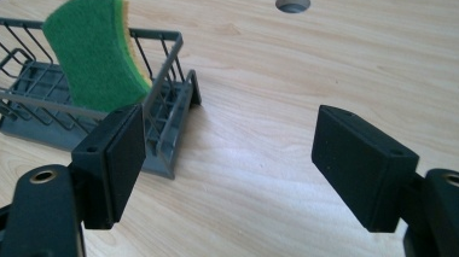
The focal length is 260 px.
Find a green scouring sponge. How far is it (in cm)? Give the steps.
Pixel: (86, 30)
Opposite edges: (61, 65), (129, 42)
Apparent size = √((129 - 61)² + (65 - 42)²) = 72 px
True size ≈ 6.4 cm
Distance = focal length · true size / apparent size = 260 · 6.4 / 72 = 23.1 cm
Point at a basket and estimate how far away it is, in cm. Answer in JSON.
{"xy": [18, 97], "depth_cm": 21.2}
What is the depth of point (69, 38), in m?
0.22
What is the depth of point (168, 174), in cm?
24.9
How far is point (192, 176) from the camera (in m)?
0.26
